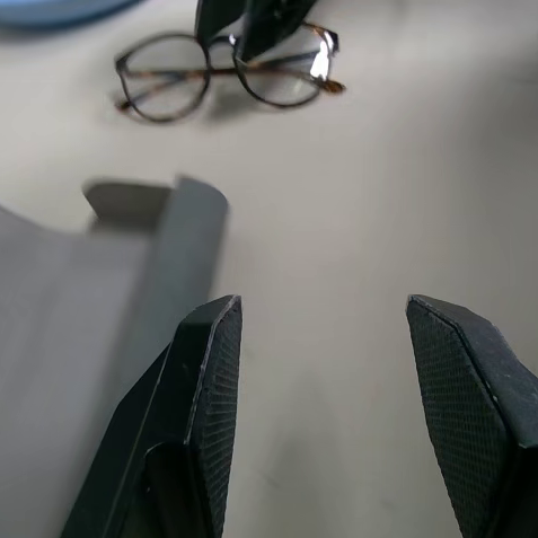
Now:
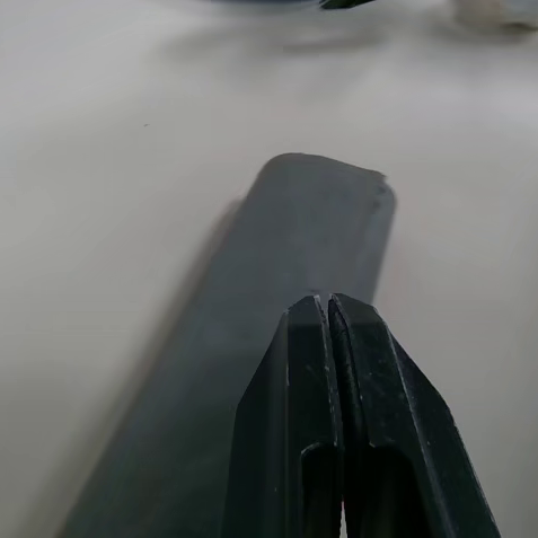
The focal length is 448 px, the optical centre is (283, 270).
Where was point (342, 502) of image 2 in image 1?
on the gripper
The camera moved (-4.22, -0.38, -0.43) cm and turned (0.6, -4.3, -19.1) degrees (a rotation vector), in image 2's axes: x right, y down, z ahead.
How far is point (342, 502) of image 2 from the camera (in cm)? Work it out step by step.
In image 1: it moves with the camera, so can't triangulate
Depth ≈ 6.3 cm
